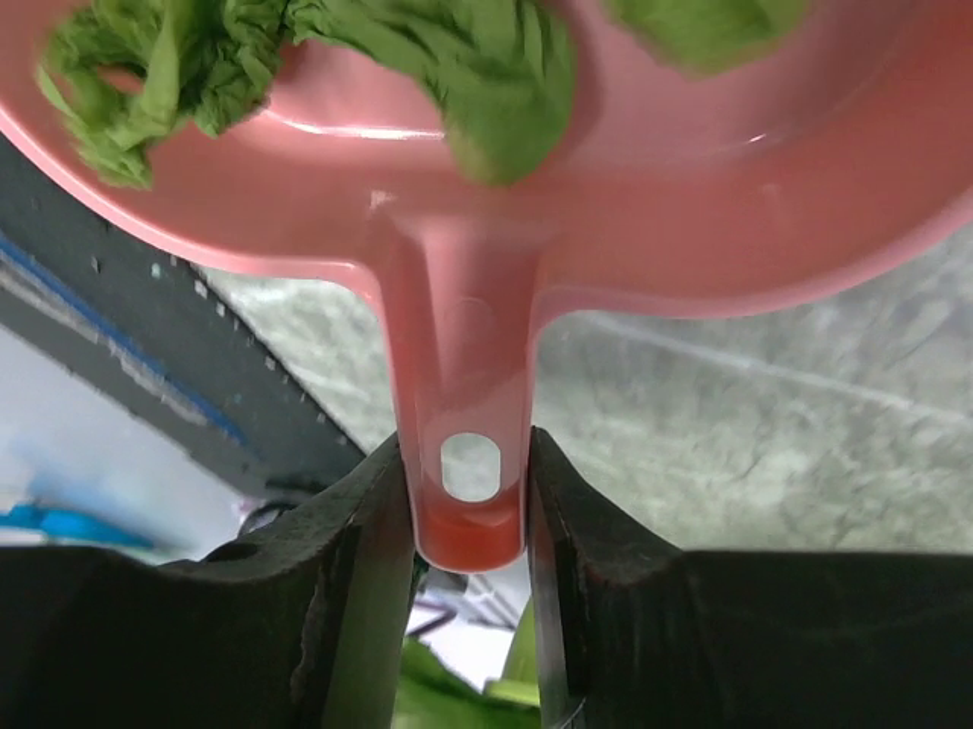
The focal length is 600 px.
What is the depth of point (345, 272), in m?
0.10
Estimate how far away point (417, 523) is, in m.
0.12
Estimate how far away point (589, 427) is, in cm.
20.6
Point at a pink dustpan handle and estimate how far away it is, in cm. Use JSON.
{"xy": [458, 281], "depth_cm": 10.0}
